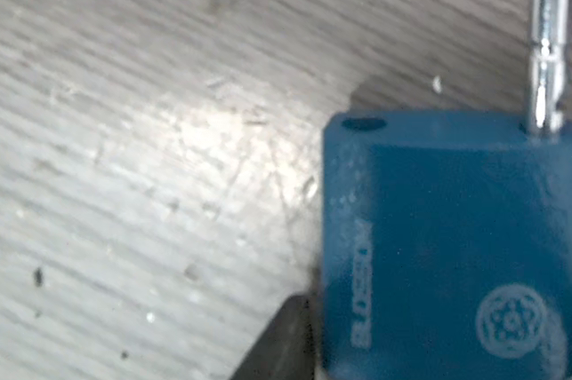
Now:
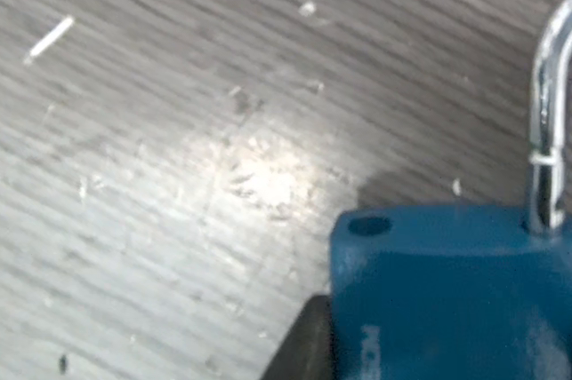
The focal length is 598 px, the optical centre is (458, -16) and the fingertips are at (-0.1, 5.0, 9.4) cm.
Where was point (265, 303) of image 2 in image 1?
[243, 209]
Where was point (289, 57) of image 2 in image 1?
out of view
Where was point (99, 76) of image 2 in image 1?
out of view
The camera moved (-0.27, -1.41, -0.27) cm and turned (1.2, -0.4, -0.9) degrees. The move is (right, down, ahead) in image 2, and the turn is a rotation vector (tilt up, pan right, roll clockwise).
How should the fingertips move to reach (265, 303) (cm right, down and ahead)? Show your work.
Same point in image 1: (243, 209)
Lens distortion: small
With the camera's turn undone = (243, 209) rotated by (-1.2, 0.4, 0.9) degrees = (242, 219)
Shift in y = 219 - 303 = -84 px
Pixels from centre = 219 - (-16) = 235 px
Depth = (focal length · move down - pixels from centre · move ahead) / shift = (598 · (-1.41) - 235 · (-0.27)) / (-84) = (-843.18 - (-63.45)) / (-84) = -779.73 / (-84) = 9.3 cm
Right of the camera ≈ -3.0 cm
Down from the camera ≈ 4.6 cm
Offset = (right, down, depth) - fingertips = (-3.0, 4.6, 9.3) - (-0.1, 5.0, 9.4) = (-2.9, -0.4, -0.1) cm
Would closing now pinch that exact spot? maybe
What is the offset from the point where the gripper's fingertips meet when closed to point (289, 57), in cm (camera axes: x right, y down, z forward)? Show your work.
Same point in image 1: out of view, so can't triangulate
Estimated depth ≈ 9.6 cm
Right of the camera = (x - centre x) · depth / focal length = (289 - 458) · 9.6 / 598 = -2.7 cm
Down from the camera = (y - centre y) · depth / focal length = (57 - (-16)) · 9.6 / 598 = 1.2 cm
Offset = (right, down, depth) - fingertips = (-2.7, 1.2, 9.6) - (-0.1, 5.0, 9.4) = (-2.6, -3.8, 0.2) cm
Would closing now pinch that exact spot? no
